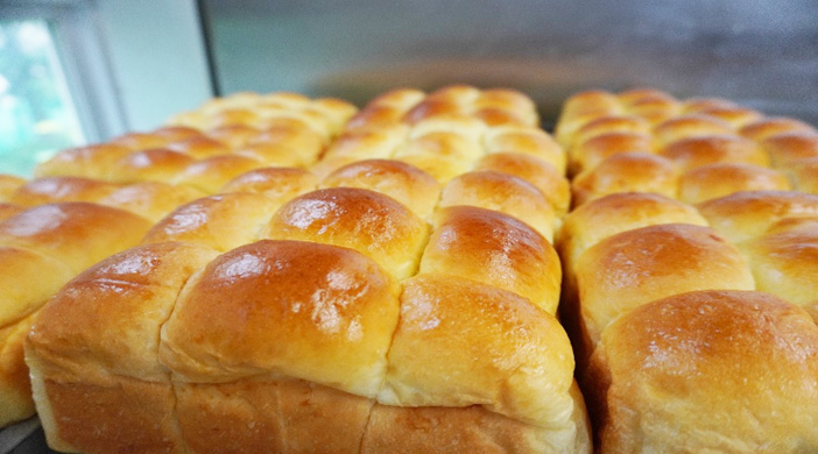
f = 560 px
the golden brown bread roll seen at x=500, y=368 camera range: 16.0 centimeters.
